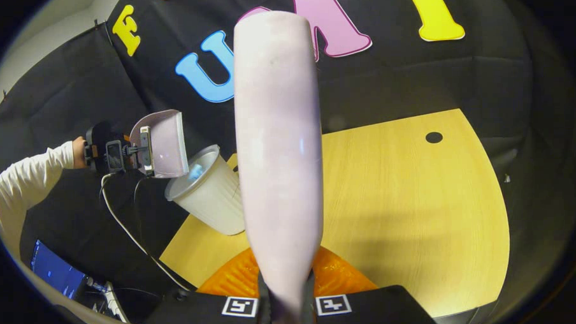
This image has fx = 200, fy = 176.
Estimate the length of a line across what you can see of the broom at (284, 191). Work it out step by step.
Physical size ≈ 3.6 cm
Edge pixels: (240, 194), (322, 189)
Size in the image = sqrt((322 - 240)^2 + (194 - 189)^2) = 82 px
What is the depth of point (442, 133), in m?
0.447
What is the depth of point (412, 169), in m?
0.423
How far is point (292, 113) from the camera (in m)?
0.078
